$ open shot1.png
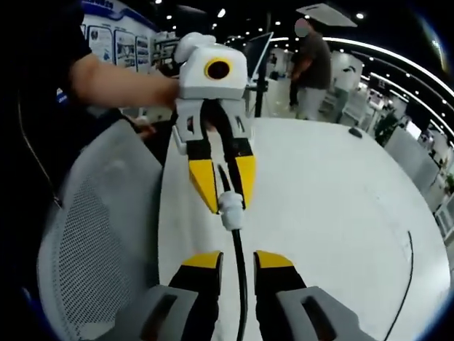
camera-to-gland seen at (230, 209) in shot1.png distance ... 0.119 m
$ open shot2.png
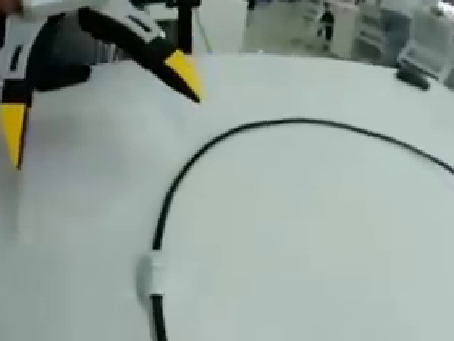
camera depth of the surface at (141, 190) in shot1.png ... 0.272 m
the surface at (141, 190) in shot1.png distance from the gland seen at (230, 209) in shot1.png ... 0.232 m
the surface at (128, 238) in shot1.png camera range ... 0.192 m
